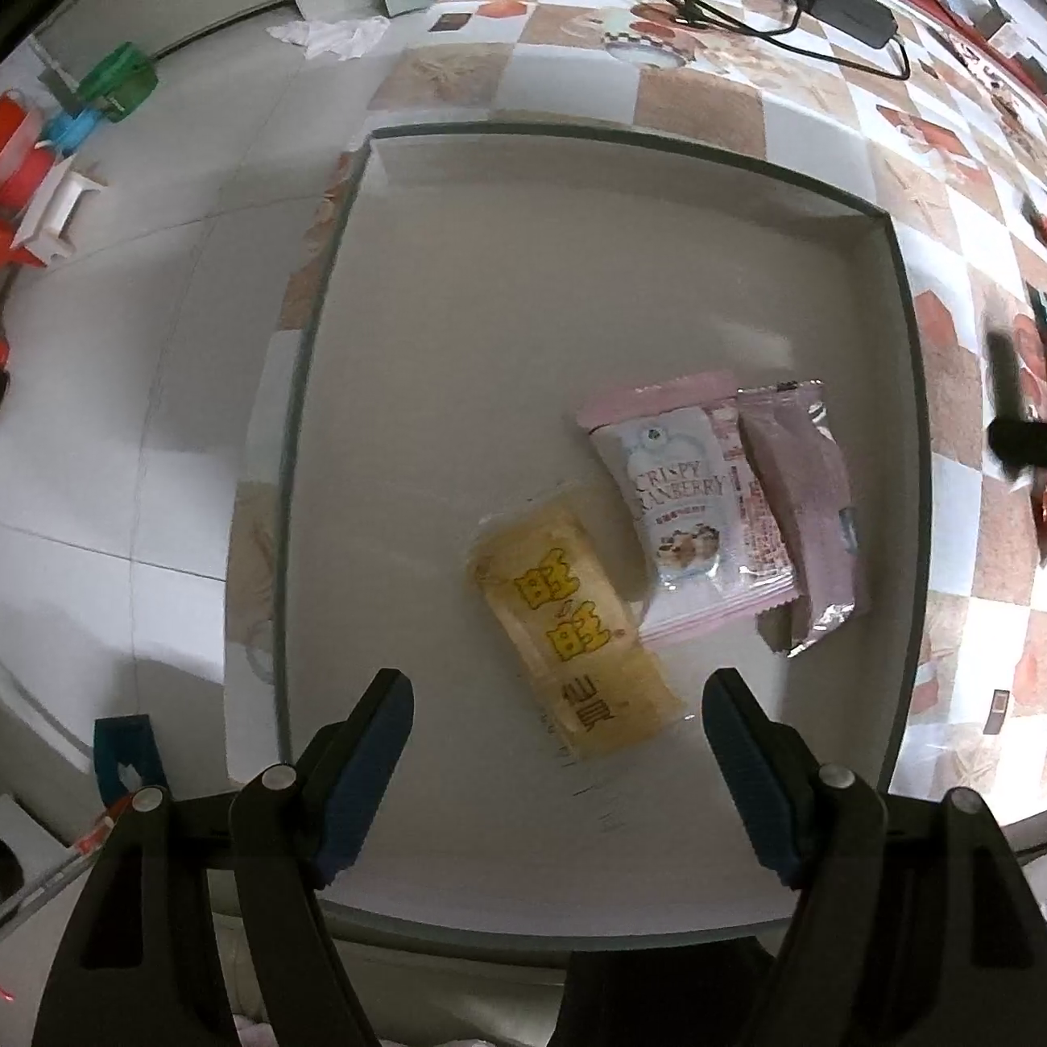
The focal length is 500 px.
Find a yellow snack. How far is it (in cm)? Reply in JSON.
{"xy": [602, 689], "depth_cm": 15.1}
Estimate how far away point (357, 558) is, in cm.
16.4
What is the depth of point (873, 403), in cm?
17.0
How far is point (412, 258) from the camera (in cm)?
16.2
